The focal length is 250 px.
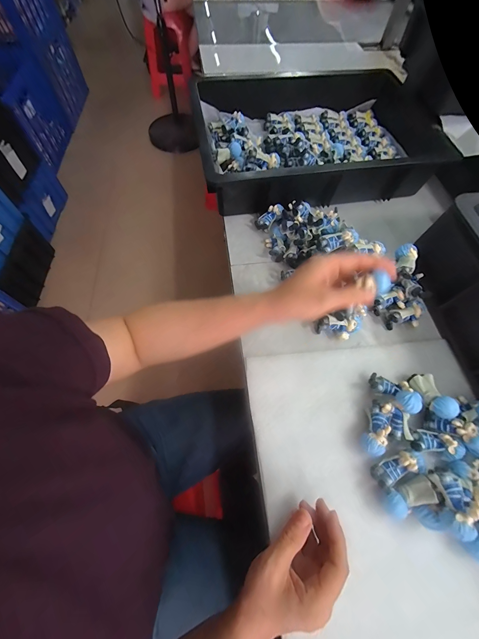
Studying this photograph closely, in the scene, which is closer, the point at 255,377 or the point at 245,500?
the point at 255,377

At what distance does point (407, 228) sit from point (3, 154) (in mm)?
1643

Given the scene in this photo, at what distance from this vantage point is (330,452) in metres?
0.319

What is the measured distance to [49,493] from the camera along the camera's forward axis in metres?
0.161

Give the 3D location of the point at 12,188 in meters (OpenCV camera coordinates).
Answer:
(-1.074, -0.620, 1.178)

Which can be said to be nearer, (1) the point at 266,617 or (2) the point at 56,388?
(2) the point at 56,388

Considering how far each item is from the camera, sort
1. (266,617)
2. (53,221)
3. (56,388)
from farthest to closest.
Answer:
(53,221), (266,617), (56,388)

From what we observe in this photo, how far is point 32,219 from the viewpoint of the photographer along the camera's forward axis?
1287 millimetres

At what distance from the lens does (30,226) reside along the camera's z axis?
3.929ft

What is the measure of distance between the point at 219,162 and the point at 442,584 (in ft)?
2.222

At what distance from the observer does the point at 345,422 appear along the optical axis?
0.333 m

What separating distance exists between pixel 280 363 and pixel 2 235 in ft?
4.435

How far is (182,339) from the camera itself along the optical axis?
311mm

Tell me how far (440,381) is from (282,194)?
0.385m

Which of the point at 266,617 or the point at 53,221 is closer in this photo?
the point at 266,617

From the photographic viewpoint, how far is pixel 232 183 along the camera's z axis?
0.407 metres

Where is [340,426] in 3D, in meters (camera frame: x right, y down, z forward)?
(0.132, 0.141, 0.331)

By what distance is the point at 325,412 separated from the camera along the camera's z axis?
0.339m

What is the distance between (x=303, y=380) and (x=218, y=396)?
0.845 ft

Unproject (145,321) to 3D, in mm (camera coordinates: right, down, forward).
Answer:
(-115, 2, 306)

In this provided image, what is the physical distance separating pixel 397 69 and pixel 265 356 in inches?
45.88

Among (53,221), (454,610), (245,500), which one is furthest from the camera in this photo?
(53,221)

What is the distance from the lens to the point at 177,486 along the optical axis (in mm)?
473
